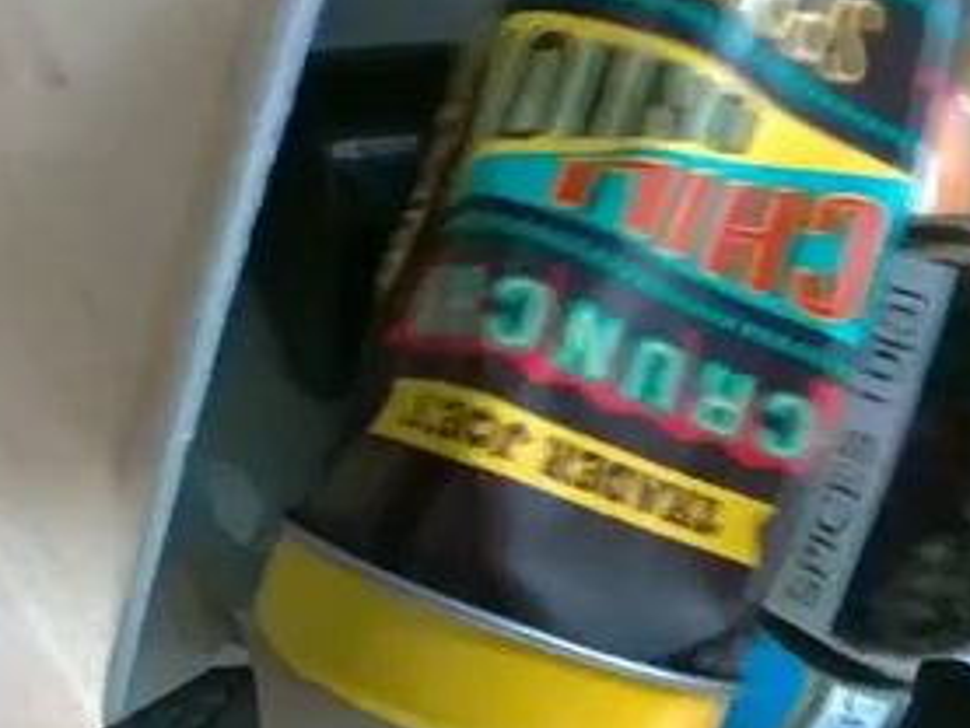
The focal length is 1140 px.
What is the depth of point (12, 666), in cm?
18.1
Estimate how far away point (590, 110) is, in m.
0.11
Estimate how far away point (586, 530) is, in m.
0.11
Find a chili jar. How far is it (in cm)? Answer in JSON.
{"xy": [667, 288], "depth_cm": 10.6}
